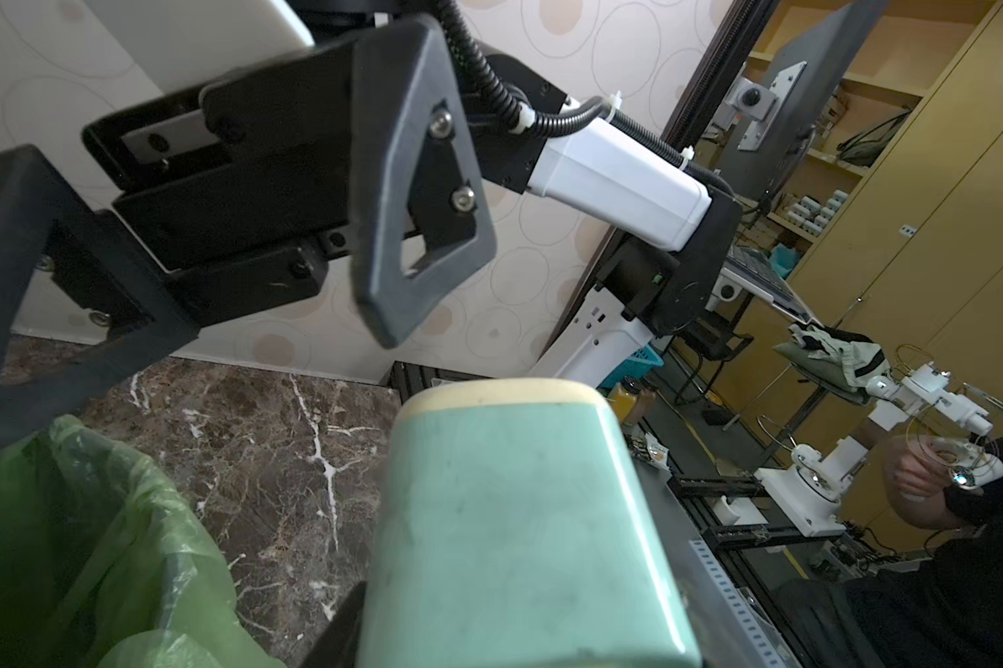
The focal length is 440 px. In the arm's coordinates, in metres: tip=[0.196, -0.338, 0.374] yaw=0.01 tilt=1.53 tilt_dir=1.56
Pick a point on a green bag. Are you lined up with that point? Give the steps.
Green bag: at (63, 583)
Spot straight below the gripper: (524, 600)
Error right in the image ≈ -0.170 m
Error up in the image ≈ 0.087 m
Image right, in the arm's axes = (cos(yaw), sin(yaw)) = (cos(0.01), sin(0.01)) = (1.000, 0.010)
Image up, in the arm's axes = (-sin(yaw), cos(yaw)) = (-0.010, 1.000)
Move = error right · image right + error up · image up = -0.170 · (1.000, 0.010) + 0.087 · (-0.010, 1.000) = (-0.171, 0.085) m
Goal = tip + move = (0.196, -0.338) + (-0.171, 0.085) = (0.025, -0.253) m
Length of the move = √((-0.171)² + 0.085²) = 0.191 m
Lined up (within 0.02 m)? 0.191 ≥ 0.02, so no
